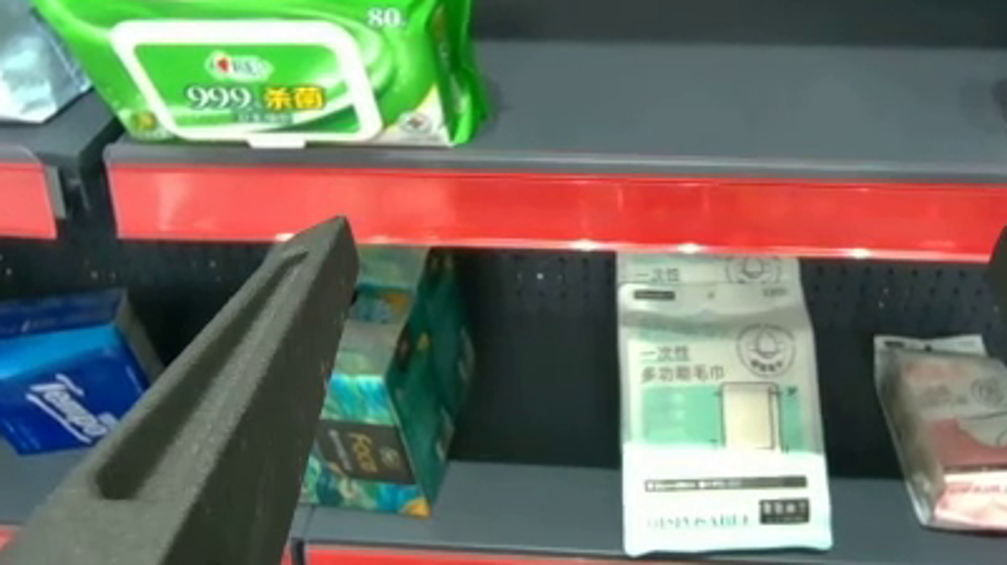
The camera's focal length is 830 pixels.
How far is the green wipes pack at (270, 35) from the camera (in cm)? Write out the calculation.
Physical size ≈ 18.5 cm
Edge pixels: (68, 42), (467, 29)
Size in the image = sqrt((467 - 68)^2 + (42 - 29)^2) = 399 px
Depth = focal length * physical size / size in the image = 830 * 18.5 / 399 = 38.5 cm
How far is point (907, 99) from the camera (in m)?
0.469
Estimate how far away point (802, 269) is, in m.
0.827
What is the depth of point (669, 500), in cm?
68.6
